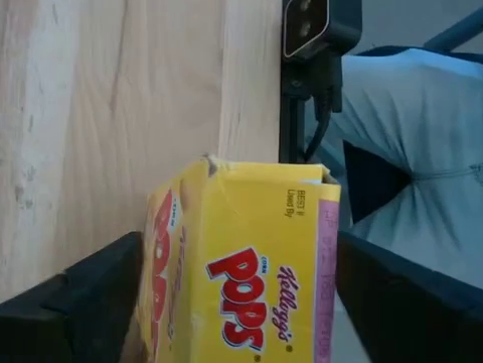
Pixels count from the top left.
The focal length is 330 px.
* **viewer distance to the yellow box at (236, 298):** 8 centimeters
